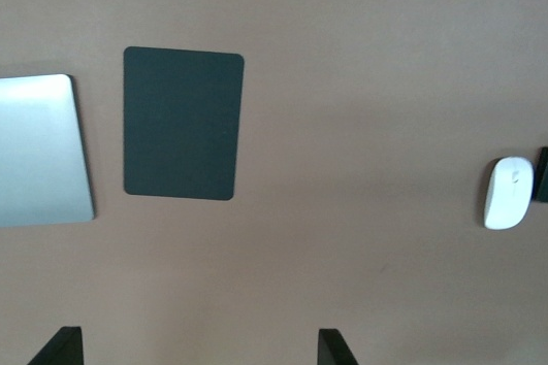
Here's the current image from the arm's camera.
1. For someone facing the lens head-on, which arm, right or left, would have to reach across their body to touch the white mouse?
right
2. The white mouse should sit in the middle of the final image. Adding canvas is not allowed, only trimming: which side, left or right?
left
